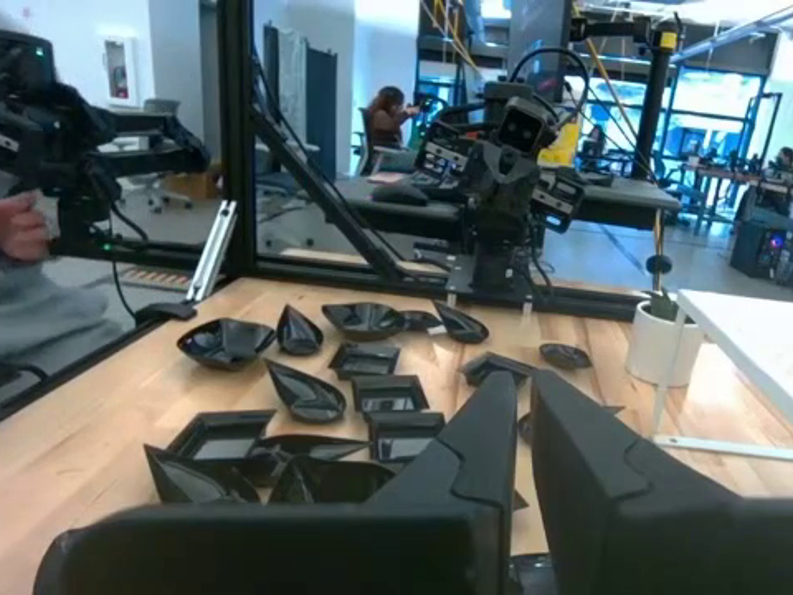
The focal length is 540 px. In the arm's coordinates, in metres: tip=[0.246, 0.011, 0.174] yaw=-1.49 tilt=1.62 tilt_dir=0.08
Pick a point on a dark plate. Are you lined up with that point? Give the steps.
Dark plate: at (316, 402)
Spot straight below the gripper: below the picture
Error right in the picture ≈ -0.123 m
Error up in the picture ≈ 0.308 m
Picture right, in the arm's axes = (cos(yaw), sin(yaw)) = (cos(-1.49), sin(-1.49)) = (0.081, -0.997)
Picture up, in the arm's axes = (-sin(yaw), cos(yaw)) = (0.997, 0.081)
Move = error right × picture right + error up × picture up = -0.123 × (0.081, -0.997) + 0.308 × (0.997, 0.081) = (0.297, 0.148) m
Goal = tip + move = (0.246, 0.011) + (0.297, 0.148) = (0.543, 0.159) m
Distance to move = √(0.297² + 0.148²) = 0.332 m
Lined up (within 0.02 m)? 0.332 ≥ 0.02, so no
